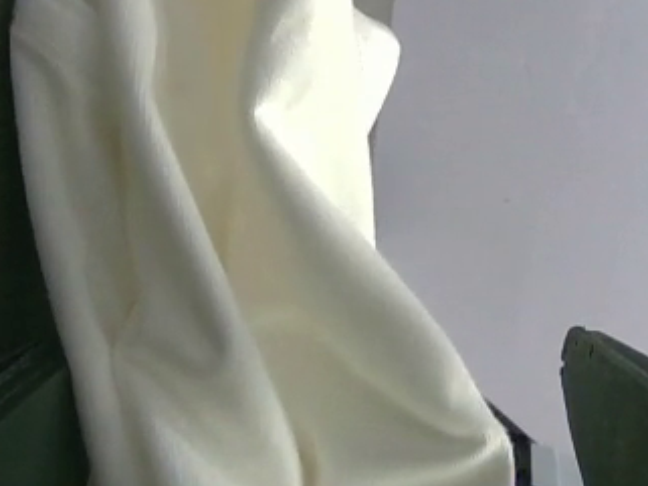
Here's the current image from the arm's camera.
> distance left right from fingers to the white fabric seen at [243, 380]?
1.3 cm left
